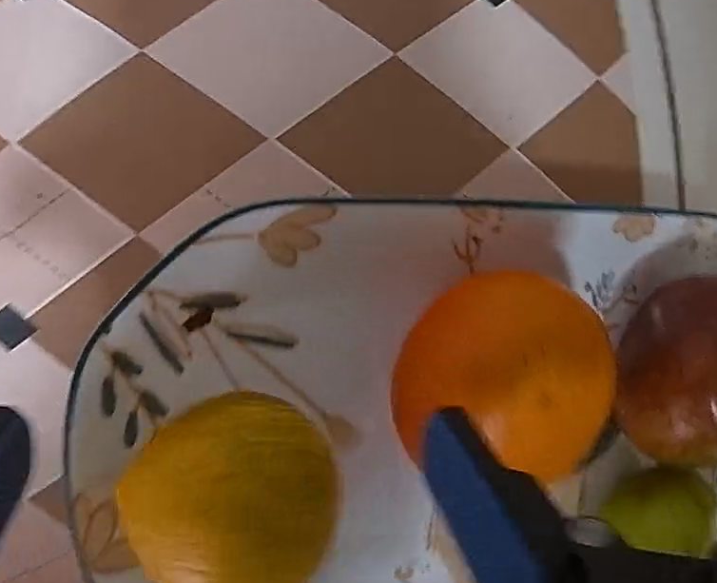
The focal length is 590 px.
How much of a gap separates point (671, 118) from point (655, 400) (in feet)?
0.393

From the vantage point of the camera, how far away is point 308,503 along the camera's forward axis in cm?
12.9

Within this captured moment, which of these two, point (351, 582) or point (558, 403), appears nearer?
point (558, 403)

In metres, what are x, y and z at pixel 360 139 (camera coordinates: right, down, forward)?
(0.002, -0.048, 0.181)

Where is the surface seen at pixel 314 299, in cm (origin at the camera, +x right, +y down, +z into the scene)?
(-1.3, 0.2, 17.0)

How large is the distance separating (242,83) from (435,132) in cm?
6.5

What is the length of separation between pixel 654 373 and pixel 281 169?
0.132 m

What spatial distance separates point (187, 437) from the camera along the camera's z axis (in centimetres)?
12.5

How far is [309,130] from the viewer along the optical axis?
0.583 feet

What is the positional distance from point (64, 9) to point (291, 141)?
3.50 inches

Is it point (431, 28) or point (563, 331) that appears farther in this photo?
point (431, 28)

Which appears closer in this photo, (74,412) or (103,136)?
(74,412)

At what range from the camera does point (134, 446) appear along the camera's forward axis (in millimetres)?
155

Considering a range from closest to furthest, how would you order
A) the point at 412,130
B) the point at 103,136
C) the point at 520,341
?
the point at 520,341 → the point at 103,136 → the point at 412,130

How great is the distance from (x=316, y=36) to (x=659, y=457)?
176 millimetres

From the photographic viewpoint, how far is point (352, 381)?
0.177 metres

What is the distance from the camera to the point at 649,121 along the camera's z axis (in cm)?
20.7

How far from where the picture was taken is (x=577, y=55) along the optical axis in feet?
0.652

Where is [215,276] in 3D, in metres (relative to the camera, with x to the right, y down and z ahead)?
(-0.039, -0.004, 0.154)

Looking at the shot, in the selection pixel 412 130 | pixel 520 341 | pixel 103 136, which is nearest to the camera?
pixel 520 341

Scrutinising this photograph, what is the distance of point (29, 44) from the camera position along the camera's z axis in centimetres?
15.5

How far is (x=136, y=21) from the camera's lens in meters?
0.163

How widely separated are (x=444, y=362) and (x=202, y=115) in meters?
0.104
